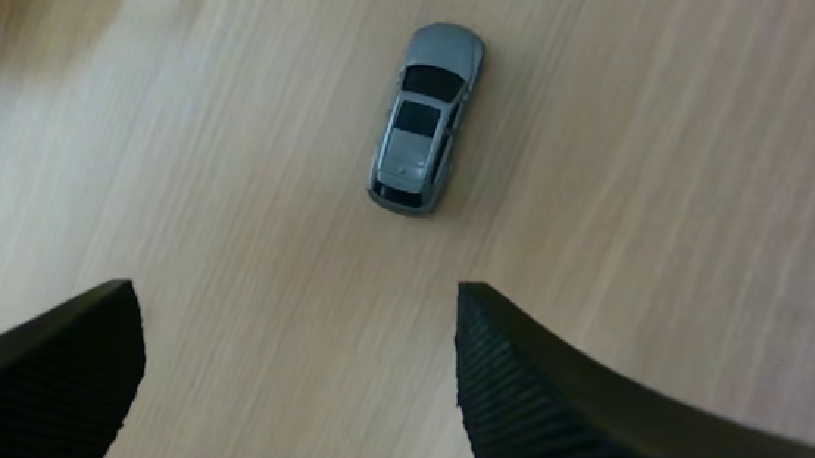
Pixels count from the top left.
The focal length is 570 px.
- Can you estimate how wide the grey car actually is? (in cm) Just the number.
= 2.3
- What is the longest dimension of the grey car? (in cm) Just the number.
= 6.6
